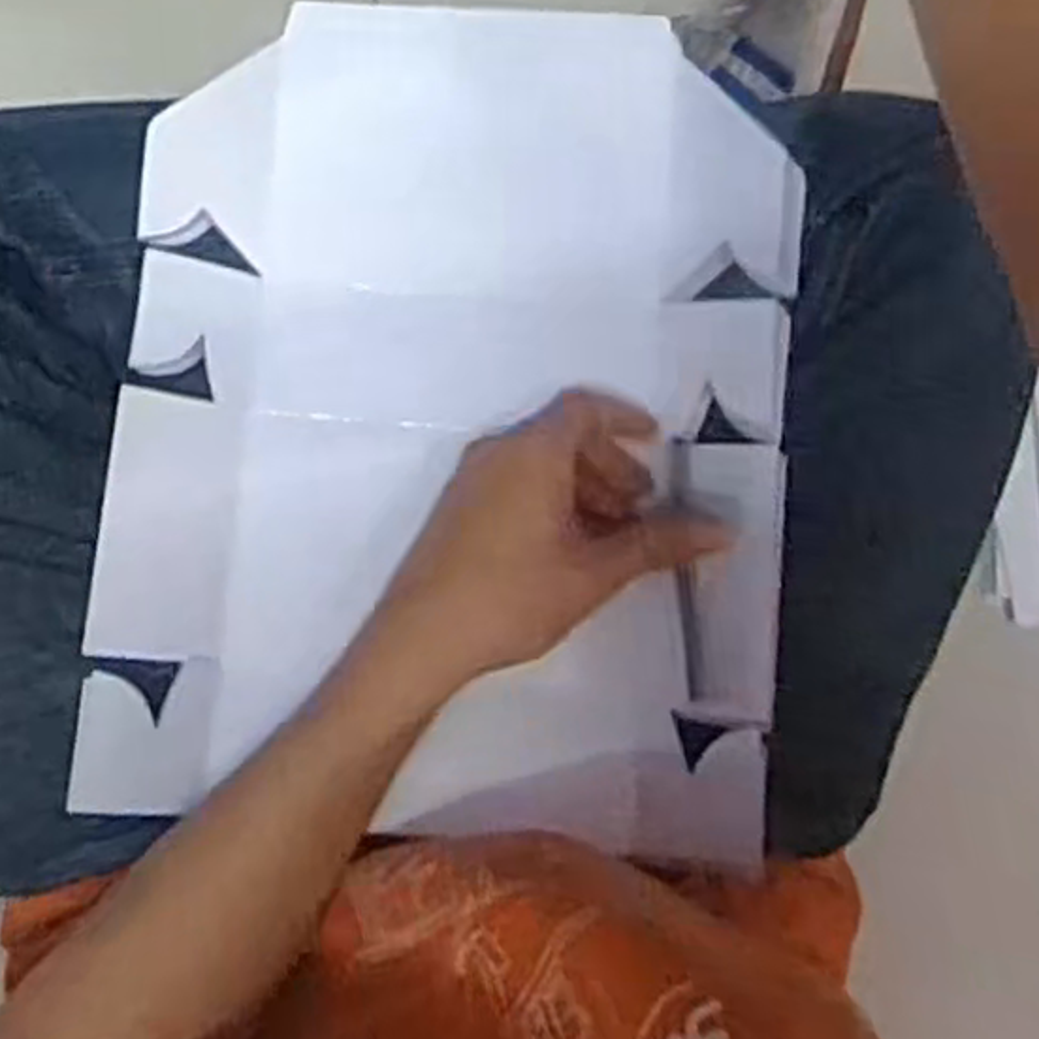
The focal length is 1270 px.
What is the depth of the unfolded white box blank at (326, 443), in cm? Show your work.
Edge pixels: (431, 8), (431, 836)
Real size ≈ 33.9 cm
Apparent size = 836 − 8 = 828 px
Distance = focal length × real size ÷ apparent size = 1270 × 33.9 ÷ 828 = 52.0 cm
